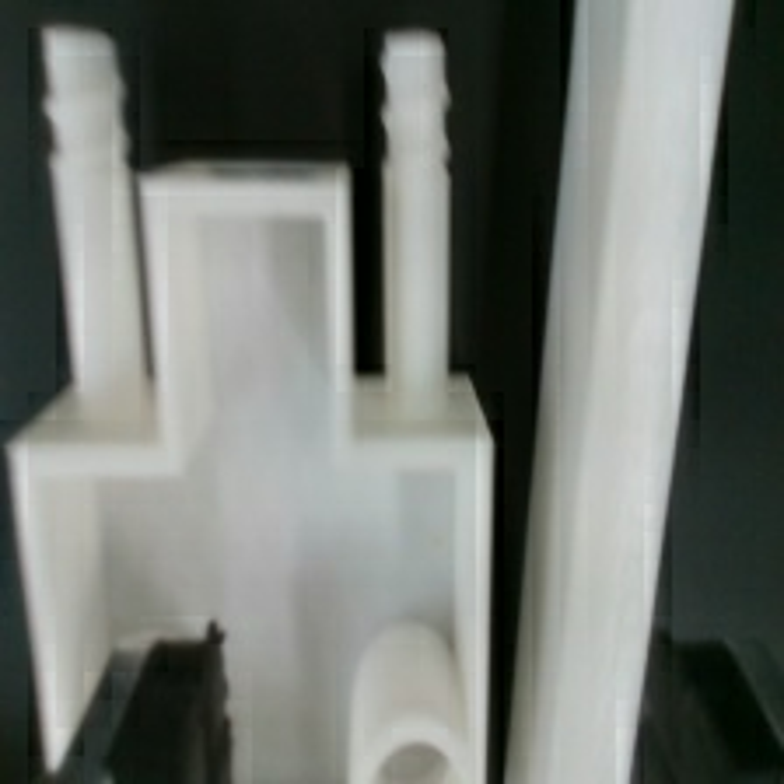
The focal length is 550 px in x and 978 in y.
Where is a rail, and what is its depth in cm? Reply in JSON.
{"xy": [631, 351], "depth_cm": 11.7}
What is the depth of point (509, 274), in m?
0.144
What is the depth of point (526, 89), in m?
0.137
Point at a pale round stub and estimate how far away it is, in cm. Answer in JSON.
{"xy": [414, 719], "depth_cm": 13.5}
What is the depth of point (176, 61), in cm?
13.1
